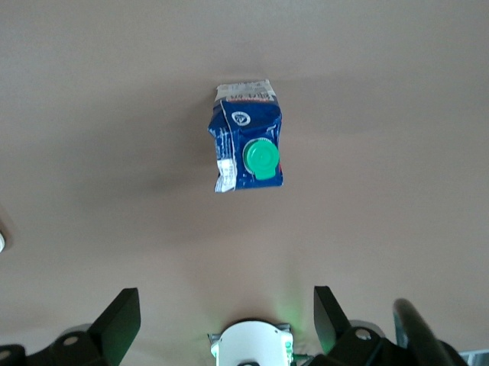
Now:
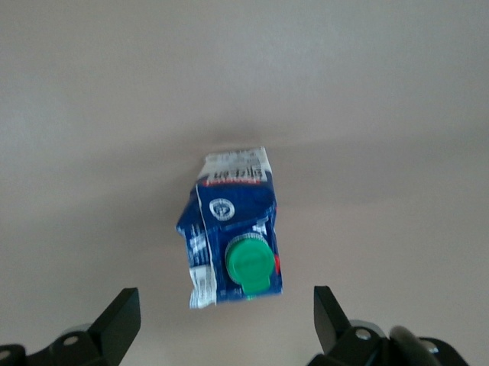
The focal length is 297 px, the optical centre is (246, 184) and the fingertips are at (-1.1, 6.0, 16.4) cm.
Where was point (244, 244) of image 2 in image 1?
[257, 143]
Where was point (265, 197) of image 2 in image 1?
[273, 111]
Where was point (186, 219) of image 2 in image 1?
[215, 123]
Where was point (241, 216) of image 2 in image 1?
[255, 123]
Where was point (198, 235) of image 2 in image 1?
[224, 135]
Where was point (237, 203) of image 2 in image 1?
[252, 115]
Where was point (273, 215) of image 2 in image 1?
[279, 124]
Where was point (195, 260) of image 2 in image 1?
[222, 153]
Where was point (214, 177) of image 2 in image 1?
[231, 97]
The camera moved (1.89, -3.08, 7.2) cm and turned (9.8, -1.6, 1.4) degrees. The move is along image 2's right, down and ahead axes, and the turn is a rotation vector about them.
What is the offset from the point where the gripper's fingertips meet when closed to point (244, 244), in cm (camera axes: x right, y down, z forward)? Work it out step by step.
Same point in image 1: (257, 143)
Lens distortion: small
Without the rotation = (257, 143) rotated by (-9.8, 1.6, -1.4) degrees = (265, 194)
Parallax in y = 194 - 244 = -50 px
Pixels from centre = 194 - 184 = 10 px
Depth = (focal length · move down - pixels from centre · move ahead) / parallax = (297 · (-3.08) - 10 · 7.2) / (-50) = (-914.76 - 72) / (-50) = -986.76 / (-50) = 19.7 cm
Right of the camera = (x - centre x) · depth / focal length = (244 - 246) · 19.7 / 297 = -0.1 cm
Down from the camera = (y - centre y) · depth / focal length = (244 - 184) · 19.7 / 297 = 4.0 cm
Offset = (right, down, depth) - fingertips = (-0.1, 4.0, 19.7) - (-1.1, 6.0, 16.4) = (1.0, -2.0, 3.3) cm
If I closed now, would that point be between the fingertips? no
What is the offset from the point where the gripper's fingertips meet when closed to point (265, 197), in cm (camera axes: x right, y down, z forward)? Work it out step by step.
Same point in image 1: (273, 111)
Lens distortion: small
Without the rotation = (273, 111) rotated by (-9.8, 1.6, -1.4) degrees = (279, 162)
Parallax in y = 162 - 197 = -35 px
Pixels from centre = 162 - 184 = -22 px
Depth = (focal length · move down - pixels from centre · move ahead) / parallax = (297 · (-3.08) - (-22) · 7.2) / (-35) = (-914.76 - (-158.4)) / (-35) = -756.36 / (-35) = 21.6 cm
Right of the camera = (x - centre x) · depth / focal length = (265 - 246) · 21.6 / 297 = 1.4 cm
Down from the camera = (y - centre y) · depth / focal length = (197 - 184) · 21.6 / 297 = 0.9 cm
Offset = (right, down, depth) - fingertips = (1.4, 0.9, 21.6) - (-1.1, 6.0, 16.4) = (2.5, -5.1, 5.2) cm
If I closed now, would that point be between the fingertips? no
